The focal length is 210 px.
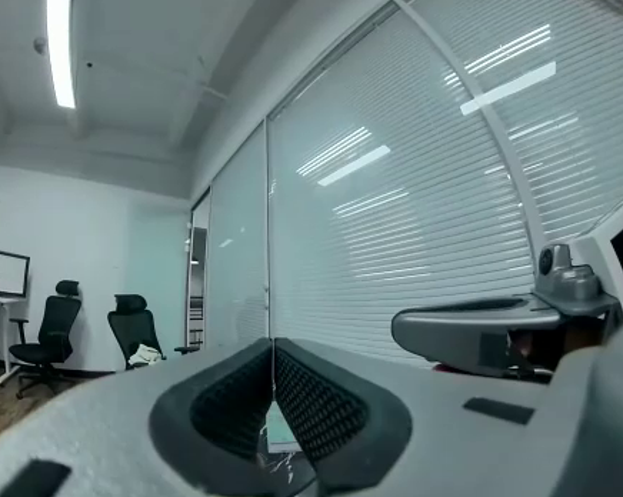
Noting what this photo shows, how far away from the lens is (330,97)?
3.272ft

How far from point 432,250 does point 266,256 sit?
2.755 ft

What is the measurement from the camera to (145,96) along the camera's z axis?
1885 millimetres

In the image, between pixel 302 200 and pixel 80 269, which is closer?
pixel 302 200

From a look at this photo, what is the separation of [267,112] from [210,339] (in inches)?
77.11

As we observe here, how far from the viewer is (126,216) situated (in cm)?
219.2

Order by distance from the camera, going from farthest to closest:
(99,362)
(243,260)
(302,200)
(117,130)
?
(117,130)
(99,362)
(243,260)
(302,200)

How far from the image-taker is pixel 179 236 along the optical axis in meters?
2.696

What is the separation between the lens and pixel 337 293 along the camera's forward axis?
87.4 centimetres

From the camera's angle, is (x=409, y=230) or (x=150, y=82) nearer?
(x=409, y=230)

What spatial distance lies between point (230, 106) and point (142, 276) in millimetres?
2445

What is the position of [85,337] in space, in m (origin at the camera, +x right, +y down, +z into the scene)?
(-2.599, 1.147, 1.599)

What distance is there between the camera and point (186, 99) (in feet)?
6.569

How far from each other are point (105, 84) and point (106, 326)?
10.120 feet

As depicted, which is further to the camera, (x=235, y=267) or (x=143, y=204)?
(x=143, y=204)

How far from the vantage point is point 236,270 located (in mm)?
1478

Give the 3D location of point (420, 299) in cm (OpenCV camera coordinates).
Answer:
(34.3, 15.8, 65.3)

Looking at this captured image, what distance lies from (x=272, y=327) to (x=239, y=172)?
126.4 cm

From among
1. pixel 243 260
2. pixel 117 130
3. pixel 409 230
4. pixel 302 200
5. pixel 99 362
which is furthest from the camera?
pixel 117 130

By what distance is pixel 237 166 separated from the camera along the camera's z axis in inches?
66.74

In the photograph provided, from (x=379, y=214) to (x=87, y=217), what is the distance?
3.233m

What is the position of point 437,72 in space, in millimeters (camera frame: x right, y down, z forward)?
(495, -625, 611)

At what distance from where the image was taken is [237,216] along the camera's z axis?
156.1 cm
